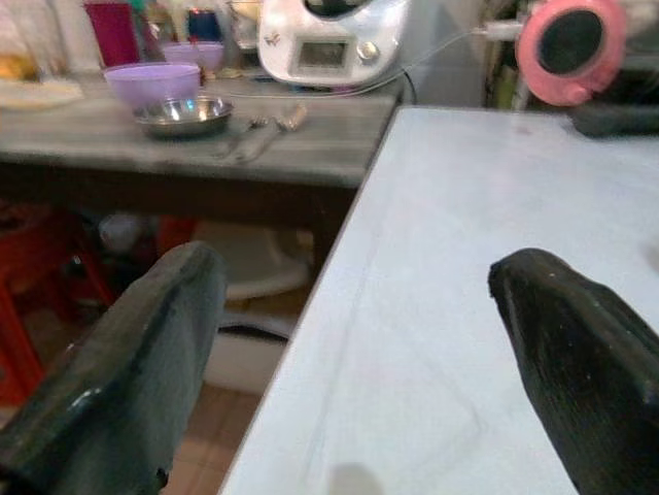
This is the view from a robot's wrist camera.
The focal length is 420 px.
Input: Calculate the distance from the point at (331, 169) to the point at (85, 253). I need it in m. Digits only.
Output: 0.760
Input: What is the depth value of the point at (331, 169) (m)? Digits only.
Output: 0.447
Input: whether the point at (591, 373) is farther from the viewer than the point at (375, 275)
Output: No.
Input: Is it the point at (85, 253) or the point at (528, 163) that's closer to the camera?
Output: point at (528, 163)
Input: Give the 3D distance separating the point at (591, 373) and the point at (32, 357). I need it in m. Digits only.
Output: 1.088
